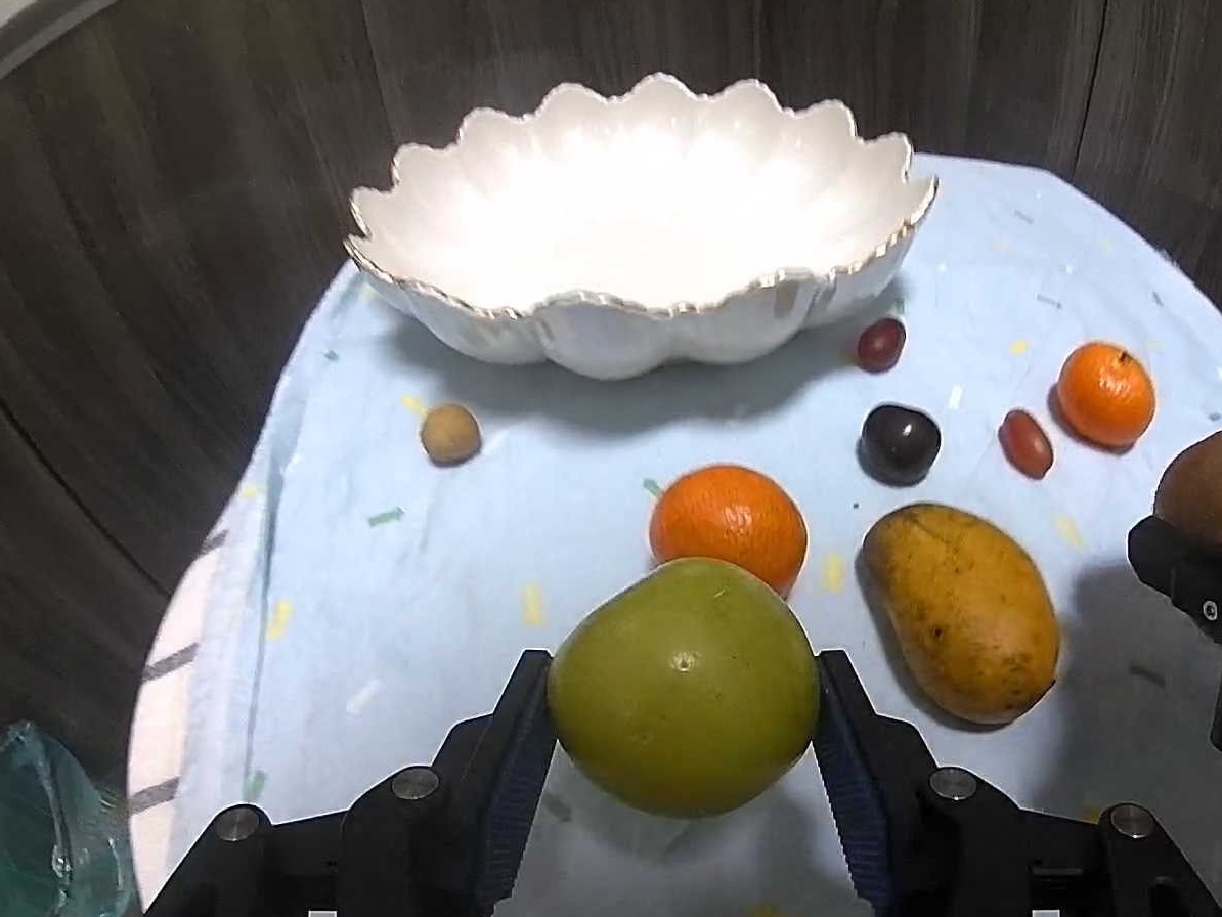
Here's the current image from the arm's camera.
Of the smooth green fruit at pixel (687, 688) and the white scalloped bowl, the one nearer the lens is the smooth green fruit.
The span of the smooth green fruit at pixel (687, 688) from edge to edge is 0.04 m.
